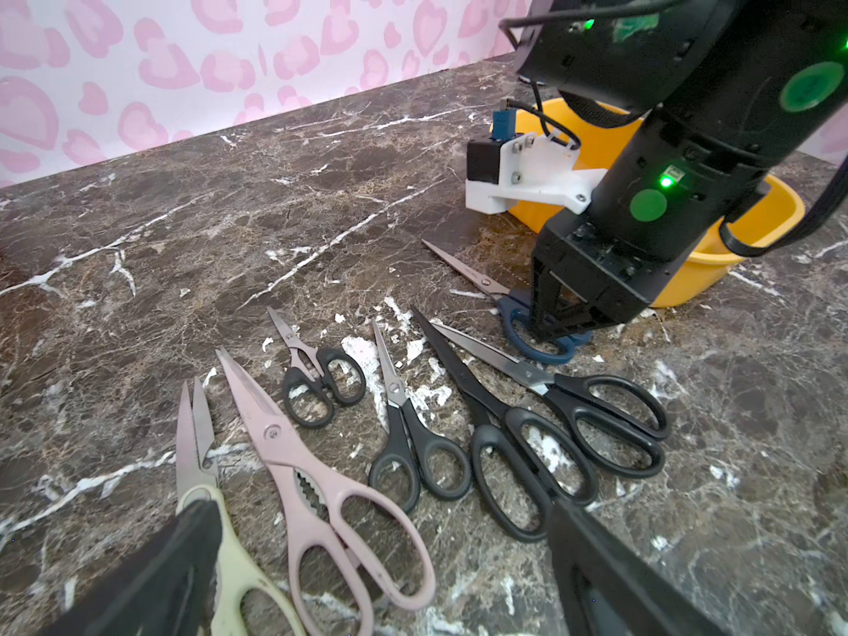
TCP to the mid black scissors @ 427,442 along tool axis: 11 centimeters
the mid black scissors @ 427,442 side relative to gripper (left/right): Right
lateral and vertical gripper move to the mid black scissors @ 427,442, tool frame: Right: 3 centimeters / down: 8 centimeters
